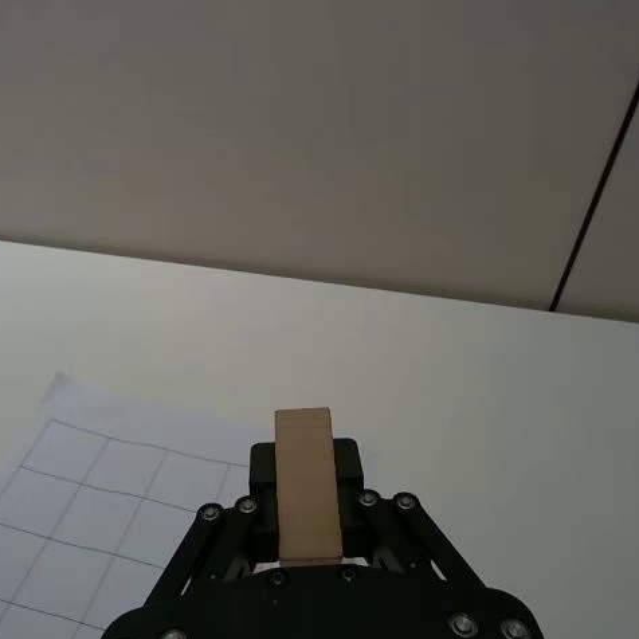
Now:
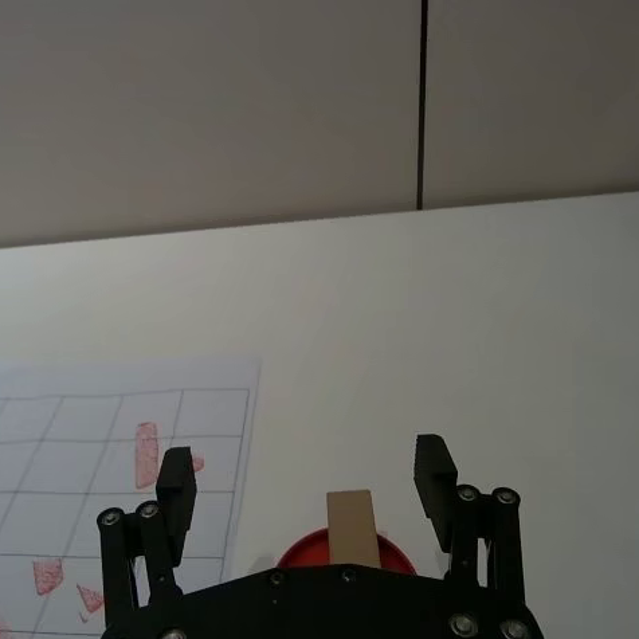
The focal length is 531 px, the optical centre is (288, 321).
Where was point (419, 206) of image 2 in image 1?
[553, 307]
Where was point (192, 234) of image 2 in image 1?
[310, 287]
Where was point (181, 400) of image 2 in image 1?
hidden
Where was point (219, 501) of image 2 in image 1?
hidden
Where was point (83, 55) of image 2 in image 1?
[249, 98]
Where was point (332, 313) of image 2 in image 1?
[453, 416]
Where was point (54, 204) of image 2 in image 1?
[177, 229]
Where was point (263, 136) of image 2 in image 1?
[411, 209]
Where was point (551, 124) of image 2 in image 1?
out of view
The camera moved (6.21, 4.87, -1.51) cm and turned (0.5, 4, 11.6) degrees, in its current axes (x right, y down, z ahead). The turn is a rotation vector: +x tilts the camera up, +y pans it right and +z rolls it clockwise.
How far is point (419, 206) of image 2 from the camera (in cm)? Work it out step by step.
In image 1: (553, 307)
Lens distortion: small
With the camera's turn undone = (553, 307) rotated by (-0.5, -4, -11.6) degrees = (501, 264)
Parallax in x = 501 − 419 = 82 px
Pixels from centre = 501 − 288 = 213 px
Depth = (focal length × move right − pixels from centre × move ahead) / parallax = (531 × 6.21 − 213 × (-1.51)) / 82 = (3297.51 − (-321.63)) / 82 = 3619.14 / 82 = 44.1 cm
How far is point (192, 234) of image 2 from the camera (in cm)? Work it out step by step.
In image 1: (310, 287)
Lens distortion: small
With the camera's turn undone = (310, 287) rotated by (-0.5, -4, -11.6) degrees = (266, 292)
Parallax in x = 266 − 192 = 74 px
Pixels from centre = 266 − 288 = -22 px
Depth = (focal length × move right − pixels from centre × move ahead) / parallax = (531 × 6.21 − (-22) × (-1.51)) / 74 = (3297.51 − 33.22) / 74 = 3264.29 / 74 = 44.1 cm
